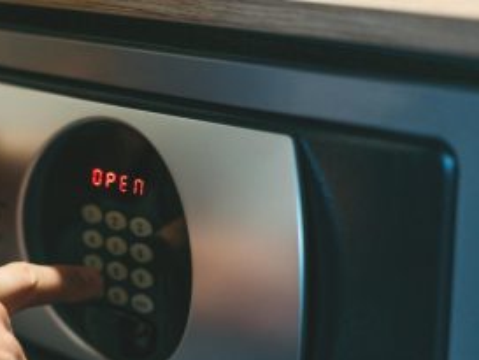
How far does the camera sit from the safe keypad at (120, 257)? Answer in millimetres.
About 1156 millimetres

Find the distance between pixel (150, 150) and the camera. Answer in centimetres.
About 112.3 centimetres

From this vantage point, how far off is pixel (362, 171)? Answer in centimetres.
About 101.7 centimetres

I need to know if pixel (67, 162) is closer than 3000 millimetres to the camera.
Yes

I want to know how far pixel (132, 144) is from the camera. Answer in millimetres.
About 1133 millimetres

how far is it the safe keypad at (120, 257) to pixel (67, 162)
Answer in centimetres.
About 6.6 centimetres

